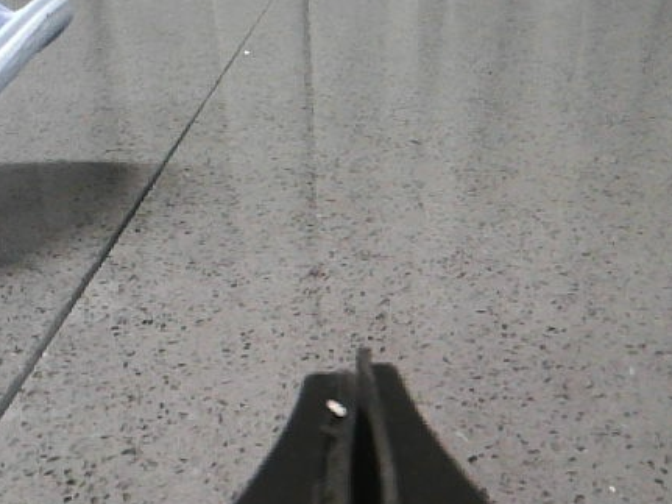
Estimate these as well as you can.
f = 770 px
Q: quick check: the spot at <535, 124> or the spot at <664, 305> closer to cam? Answer in a sentence.
A: When the spot at <535, 124> and the spot at <664, 305> are compared by distance to the camera, the closer is the spot at <664, 305>.
Q: Which one's nearer, the spot at <122, 217> or the spot at <325, 378>? Answer in a sentence.
A: Out of the spot at <122, 217> and the spot at <325, 378>, closest to the camera is the spot at <325, 378>.
Q: What depth would a depth sensor at the camera report for the spot at <33, 442>, in cm? Answer in a sentence.
A: From the viewpoint of this photo, the spot at <33, 442> is 21.8 centimetres away.
Q: depth of the spot at <187, 398>
Measure in cm. Answer in a sentence.
A: Measured from the camera, the spot at <187, 398> is 23.2 centimetres away.
Q: the spot at <222, 106> further than 30 centimetres from cam
Reply YES or NO.
A: YES
